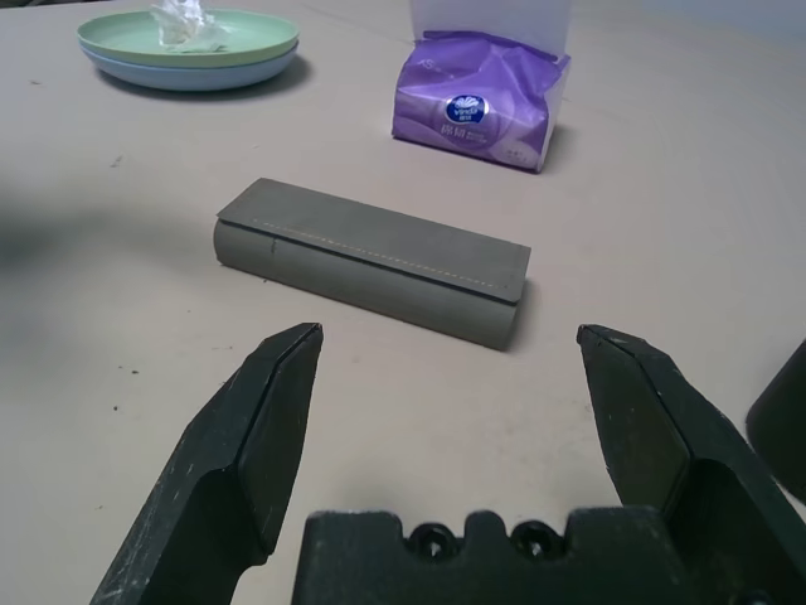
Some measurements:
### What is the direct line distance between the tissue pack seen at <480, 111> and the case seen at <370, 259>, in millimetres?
Around 180 millimetres.

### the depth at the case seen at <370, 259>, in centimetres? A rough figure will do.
It's roughly 23 centimetres from the lens.

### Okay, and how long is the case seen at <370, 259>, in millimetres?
It's 148 millimetres long.

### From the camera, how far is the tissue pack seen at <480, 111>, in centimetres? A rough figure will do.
35 centimetres, roughly.

